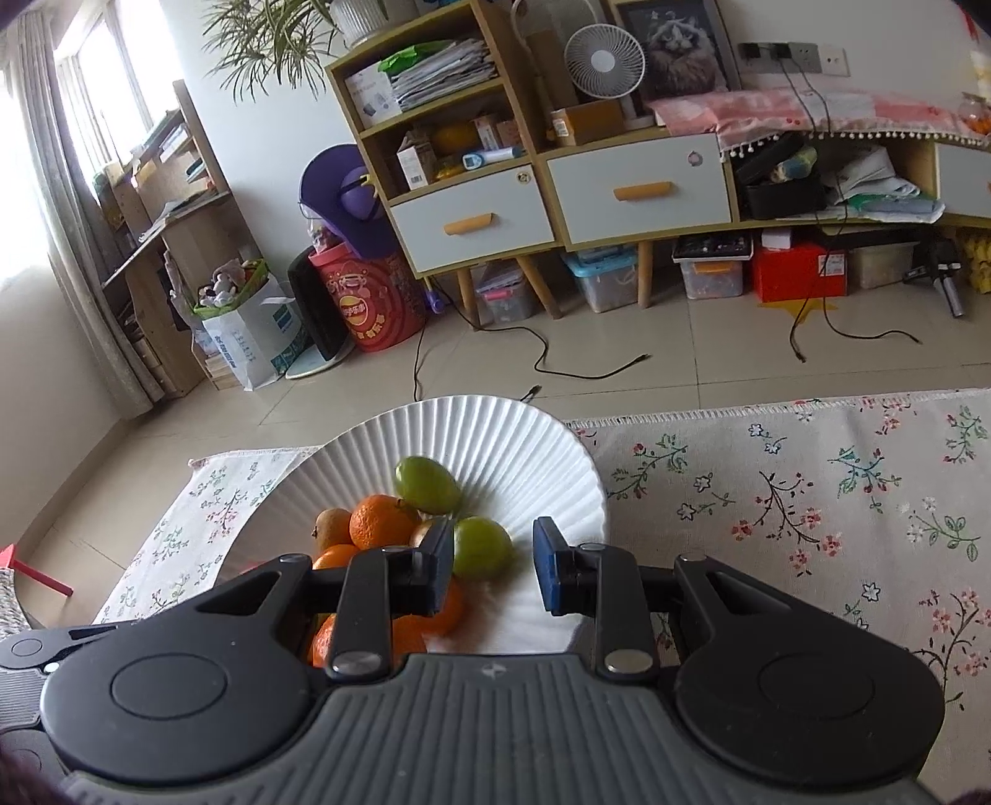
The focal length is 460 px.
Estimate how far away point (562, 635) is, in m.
0.131
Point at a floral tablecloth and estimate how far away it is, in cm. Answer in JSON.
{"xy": [805, 495], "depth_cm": 18.1}
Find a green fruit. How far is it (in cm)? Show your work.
Location: (484, 547)
Edge pixels: (484, 580), (486, 517)
Span in pixels = √((486 − 484)² + (580 − 517)²) = 63 px
True span ≈ 2.6 cm
Depth = focal length × true span / span in pixels = 460 × 2.6 / 63 = 19.0 cm
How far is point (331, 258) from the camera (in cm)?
117.3
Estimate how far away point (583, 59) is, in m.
0.759
